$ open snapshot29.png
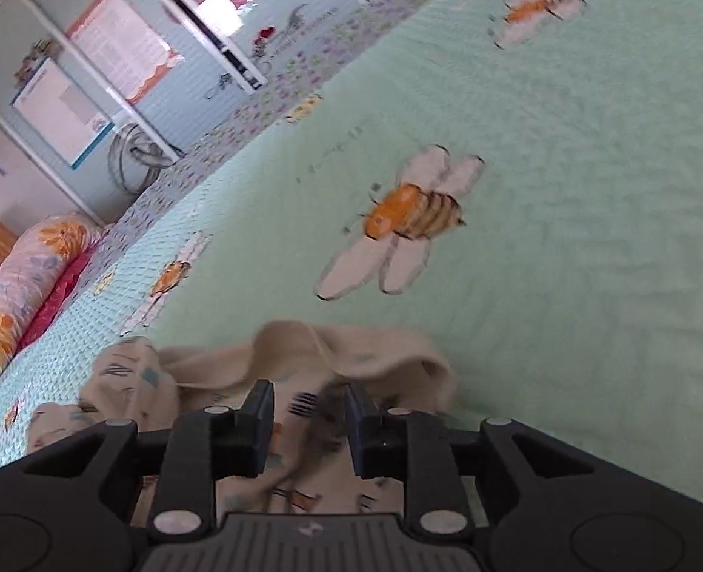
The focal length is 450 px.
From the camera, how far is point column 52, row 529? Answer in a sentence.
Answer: In camera coordinates, point column 52, row 529 has a depth of 46 millimetres.
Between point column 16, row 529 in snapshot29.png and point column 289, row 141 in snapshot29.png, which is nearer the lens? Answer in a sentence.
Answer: Weighing point column 289, row 141 in snapshot29.png against point column 16, row 529 in snapshot29.png for camera distance, the nearer is point column 16, row 529 in snapshot29.png.
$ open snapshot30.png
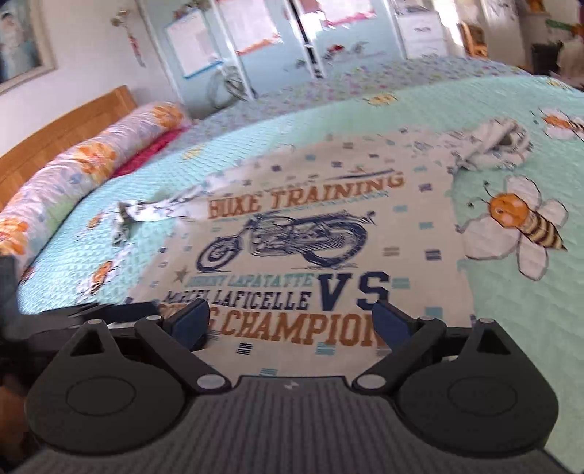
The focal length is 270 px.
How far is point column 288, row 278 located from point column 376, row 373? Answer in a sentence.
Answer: The actual distance between point column 288, row 278 and point column 376, row 373 is close to 170 millimetres.
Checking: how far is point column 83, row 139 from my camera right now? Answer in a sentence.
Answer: The depth at point column 83, row 139 is 1161 millimetres.
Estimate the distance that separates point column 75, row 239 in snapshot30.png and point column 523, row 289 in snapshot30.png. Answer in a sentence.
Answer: The segment joining point column 75, row 239 in snapshot30.png and point column 523, row 289 in snapshot30.png has a length of 919 millimetres.
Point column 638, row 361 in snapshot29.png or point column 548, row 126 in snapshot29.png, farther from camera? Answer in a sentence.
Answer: Between point column 548, row 126 in snapshot29.png and point column 638, row 361 in snapshot29.png, the one that lies farther from the camera is point column 548, row 126 in snapshot29.png.
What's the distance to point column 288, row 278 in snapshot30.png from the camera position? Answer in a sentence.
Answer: Point column 288, row 278 in snapshot30.png has a depth from the camera of 229 millimetres.
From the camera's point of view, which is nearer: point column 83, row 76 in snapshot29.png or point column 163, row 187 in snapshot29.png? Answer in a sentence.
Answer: Looking at point column 83, row 76 in snapshot29.png and point column 163, row 187 in snapshot29.png, what sits nearer the lens is point column 163, row 187 in snapshot29.png.
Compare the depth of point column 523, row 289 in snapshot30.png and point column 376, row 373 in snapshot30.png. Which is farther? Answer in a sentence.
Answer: Of point column 523, row 289 in snapshot30.png and point column 376, row 373 in snapshot30.png, the one with the larger depth is point column 523, row 289 in snapshot30.png.
